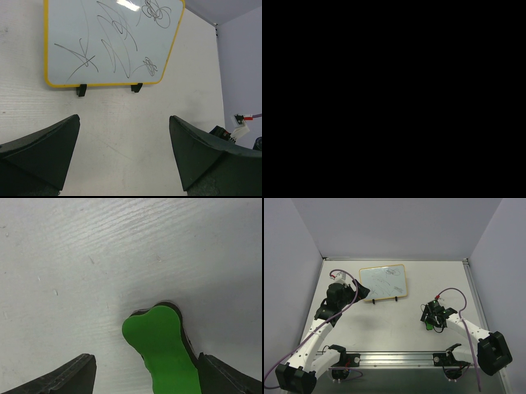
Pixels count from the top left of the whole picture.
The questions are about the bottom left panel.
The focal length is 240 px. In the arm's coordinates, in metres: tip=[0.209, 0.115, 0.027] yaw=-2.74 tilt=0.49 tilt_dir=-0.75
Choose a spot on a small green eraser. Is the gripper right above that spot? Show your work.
Small green eraser: at (163, 354)
Where the gripper would land: (144, 351)
Error right in the image ≈ 0.012 m
Error up in the image ≈ -0.001 m
Image right, in the arm's axes = (cos(yaw), sin(yaw)) = (cos(-2.74), sin(-2.74)) = (-0.920, -0.391)
Image up, in the arm's axes = (-sin(yaw), cos(yaw)) = (0.391, -0.920)
Move = error right × image right + error up × image up = 0.012 × (-0.920, -0.391) + (-0.001) × (0.391, -0.920) = (-0.011, -0.004) m
Goal = tip + move = (0.209, 0.115) + (-0.011, -0.004) = (0.198, 0.111) m
Distance to move = √((-0.011)² + (-0.004)²) = 0.012 m
Lined up (within 0.02 m)? 0.012 < 0.02, so yes
